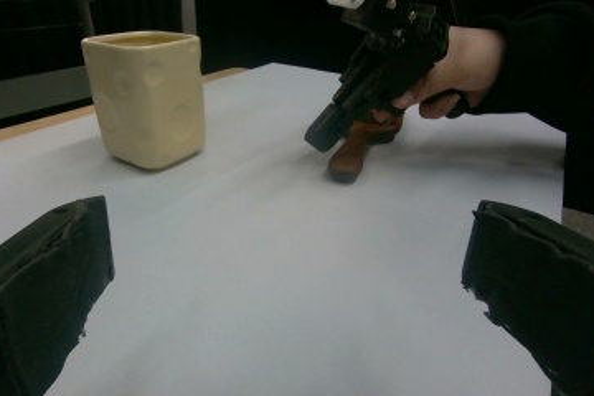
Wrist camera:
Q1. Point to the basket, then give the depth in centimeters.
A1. Not found.

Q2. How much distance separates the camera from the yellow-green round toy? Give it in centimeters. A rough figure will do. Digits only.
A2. Can't see any yellow-green round toy.

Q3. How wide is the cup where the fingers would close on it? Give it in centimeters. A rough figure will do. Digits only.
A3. 10

